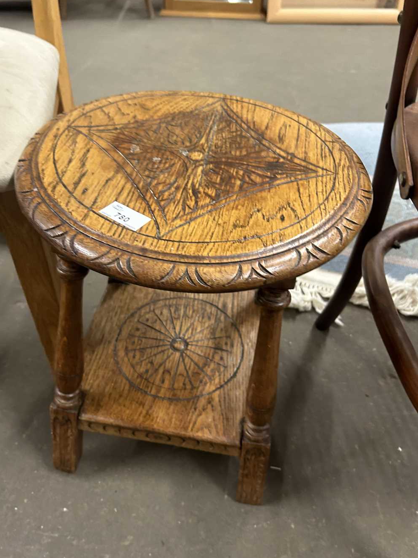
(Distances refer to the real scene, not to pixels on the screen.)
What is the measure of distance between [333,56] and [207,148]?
6.62ft

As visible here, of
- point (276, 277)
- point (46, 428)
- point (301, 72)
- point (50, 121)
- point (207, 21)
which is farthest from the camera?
point (207, 21)

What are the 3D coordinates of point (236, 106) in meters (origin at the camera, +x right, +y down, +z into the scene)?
(0.04, -0.26, 0.75)

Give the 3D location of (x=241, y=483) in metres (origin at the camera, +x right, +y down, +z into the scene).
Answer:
(0.05, 0.31, 0.76)

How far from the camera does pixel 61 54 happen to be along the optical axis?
97cm

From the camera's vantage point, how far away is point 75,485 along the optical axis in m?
0.79

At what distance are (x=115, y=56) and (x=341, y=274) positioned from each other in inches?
65.9

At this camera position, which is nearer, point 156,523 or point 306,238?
point 306,238

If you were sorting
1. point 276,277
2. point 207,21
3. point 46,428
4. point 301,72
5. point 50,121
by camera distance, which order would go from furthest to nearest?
point 207,21, point 301,72, point 46,428, point 50,121, point 276,277

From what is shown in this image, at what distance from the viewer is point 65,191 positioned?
555 millimetres

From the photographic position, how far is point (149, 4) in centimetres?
269

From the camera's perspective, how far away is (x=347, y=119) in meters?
1.82

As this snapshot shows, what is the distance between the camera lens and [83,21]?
2699 millimetres

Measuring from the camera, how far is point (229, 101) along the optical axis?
76 cm

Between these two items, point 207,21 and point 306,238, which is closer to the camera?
point 306,238

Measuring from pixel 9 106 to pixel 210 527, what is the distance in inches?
26.8

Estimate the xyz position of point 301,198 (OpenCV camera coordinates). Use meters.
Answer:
(0.10, -0.09, 0.57)

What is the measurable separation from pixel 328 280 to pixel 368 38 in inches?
77.1

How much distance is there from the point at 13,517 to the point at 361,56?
2381 millimetres

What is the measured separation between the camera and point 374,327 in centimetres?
108

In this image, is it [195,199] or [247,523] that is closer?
[195,199]

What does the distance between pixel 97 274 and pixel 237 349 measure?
0.49 metres

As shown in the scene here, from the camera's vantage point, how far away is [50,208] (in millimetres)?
536
